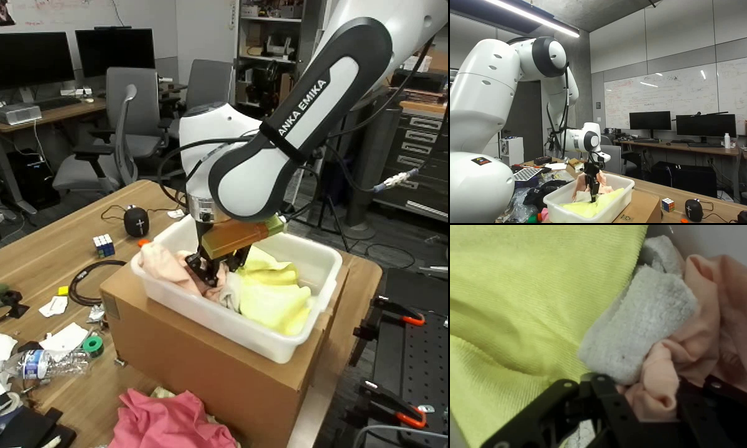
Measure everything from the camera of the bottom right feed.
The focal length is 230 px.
Operator: distance from camera to the spot at pixel (564, 409)?
[A] 10.9 centimeters
[B] 2.6 centimeters
[C] 22.4 centimeters
[D] 5.3 centimeters
Robot: A
Operator: Tell me the distance from the camera to the grey cloth at (642, 318).
[A] 7.4 centimeters
[B] 4.2 centimeters
[C] 13.2 centimeters
Robot: C
Operator: Figure out whether the yellow cloth at (525, 287) or the peach cloth at (661, 376) is nearer the camera.
[A] the yellow cloth
[B] the peach cloth
Robot: B
Operator: Between the yellow cloth at (525, 287) and the peach cloth at (661, 376), how far is it?
[A] 21.6 centimeters
[B] 41.2 centimeters
[C] 11.3 centimeters
Robot: C
Operator: Give the depth of the spot at pixel (639, 271) relative to the camera.
[A] 23.2 centimeters
[B] 13.7 centimeters
Robot: B
Operator: Who is nearer to the camera, the spot at pixel (539, 416) or the spot at pixel (693, 259)?
[A] the spot at pixel (539, 416)
[B] the spot at pixel (693, 259)
Robot: A
